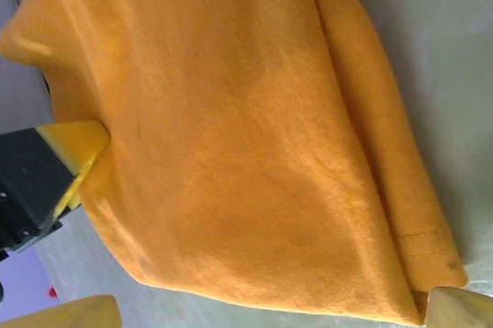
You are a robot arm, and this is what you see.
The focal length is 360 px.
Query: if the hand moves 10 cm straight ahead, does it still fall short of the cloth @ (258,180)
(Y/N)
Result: N
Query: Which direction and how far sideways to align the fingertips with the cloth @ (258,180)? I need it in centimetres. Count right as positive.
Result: -0.5
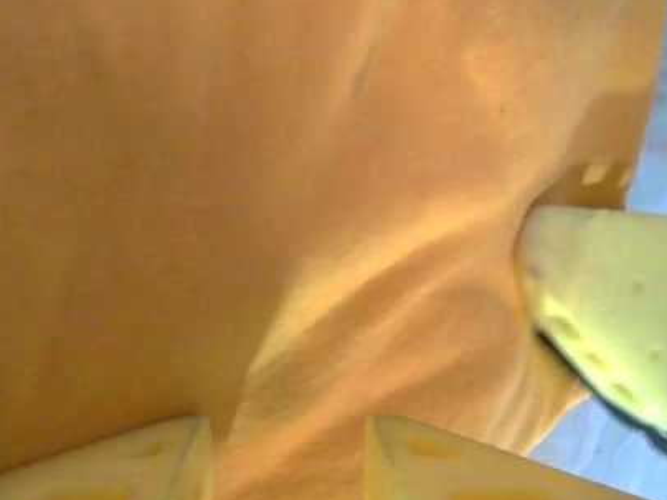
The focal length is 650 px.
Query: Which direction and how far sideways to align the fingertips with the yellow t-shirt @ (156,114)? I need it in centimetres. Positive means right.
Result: -1.7
